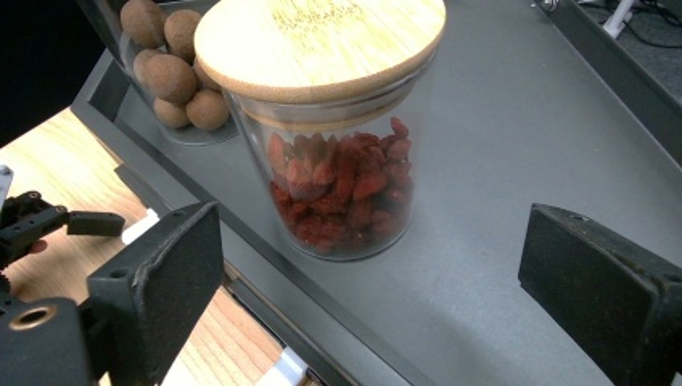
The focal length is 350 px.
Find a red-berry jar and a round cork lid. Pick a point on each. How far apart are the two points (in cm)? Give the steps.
Red-berry jar: at (319, 68), depth ≈ 7.8 cm
Round cork lid: at (290, 52), depth ≈ 8.3 cm
Difference in the image plane ≈ 0.9 cm
Depth difference = 8.3 - 7.8 = 0.5 cm
Straight-line distance = √(difference in the image plane² + depth difference²) = √(0.9² + 0.5²) = 1.0 cm
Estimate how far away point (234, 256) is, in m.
0.127
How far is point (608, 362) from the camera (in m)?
0.065
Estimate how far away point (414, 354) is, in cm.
12.1
